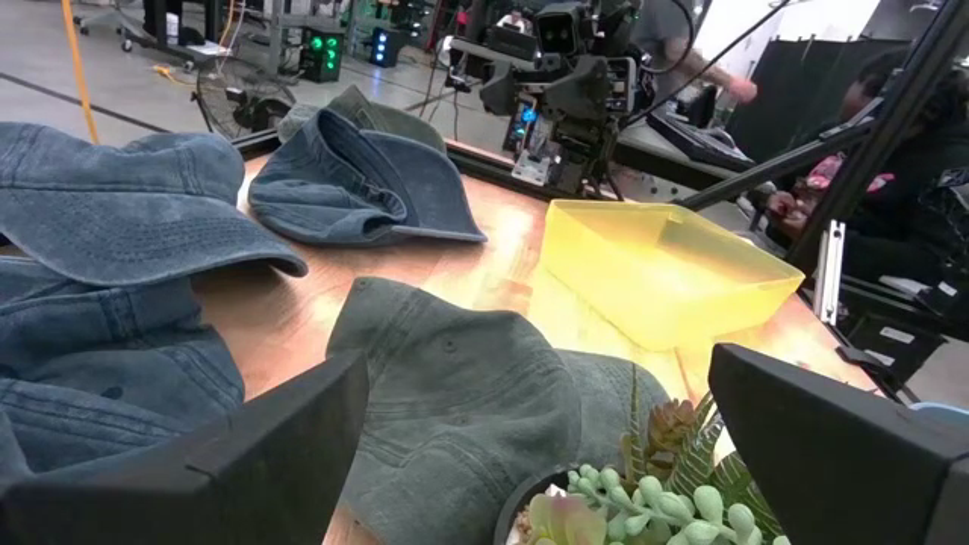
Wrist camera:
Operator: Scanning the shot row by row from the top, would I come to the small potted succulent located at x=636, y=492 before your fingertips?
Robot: no
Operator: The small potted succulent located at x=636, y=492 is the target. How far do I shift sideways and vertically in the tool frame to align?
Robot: right 38 millimeters, then down 64 millimeters
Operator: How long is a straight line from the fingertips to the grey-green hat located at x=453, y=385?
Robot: approx. 158 millimeters
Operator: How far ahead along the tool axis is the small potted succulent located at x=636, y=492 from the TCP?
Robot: approx. 28 millimeters
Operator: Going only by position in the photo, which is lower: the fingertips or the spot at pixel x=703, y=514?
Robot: the spot at pixel x=703, y=514
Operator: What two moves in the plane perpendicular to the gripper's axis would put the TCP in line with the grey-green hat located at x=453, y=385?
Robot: left 29 millimeters, then down 87 millimeters
